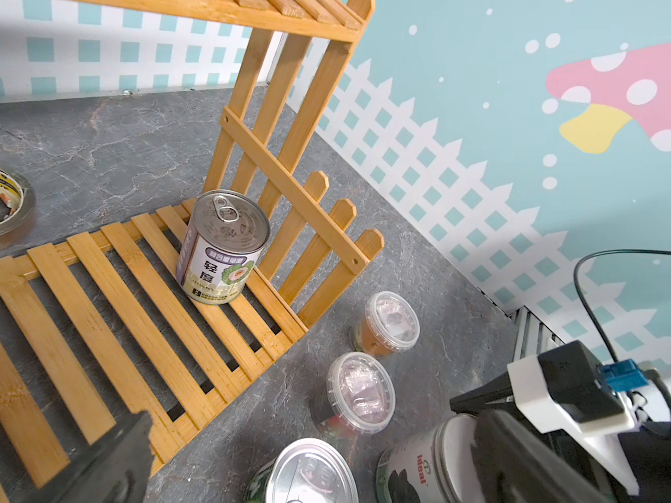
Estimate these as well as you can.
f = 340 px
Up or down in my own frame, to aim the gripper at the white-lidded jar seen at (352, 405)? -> down
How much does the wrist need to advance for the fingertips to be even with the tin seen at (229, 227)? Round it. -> 9 inches
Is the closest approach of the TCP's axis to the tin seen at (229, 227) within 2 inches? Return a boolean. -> false
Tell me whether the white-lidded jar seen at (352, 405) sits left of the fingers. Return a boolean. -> false
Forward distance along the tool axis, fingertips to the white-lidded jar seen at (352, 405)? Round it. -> 6 inches
